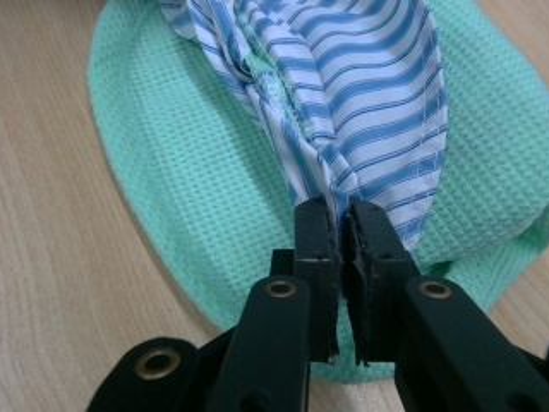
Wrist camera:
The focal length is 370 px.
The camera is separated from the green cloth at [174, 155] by 12.6cm.
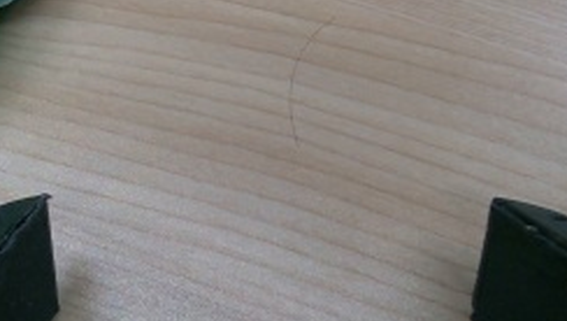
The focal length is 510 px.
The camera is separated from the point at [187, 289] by 9.8cm.
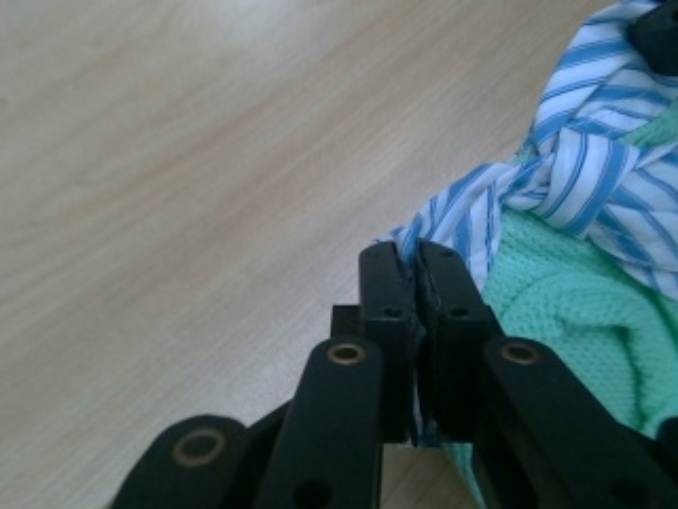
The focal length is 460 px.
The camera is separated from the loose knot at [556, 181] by 10.3cm.
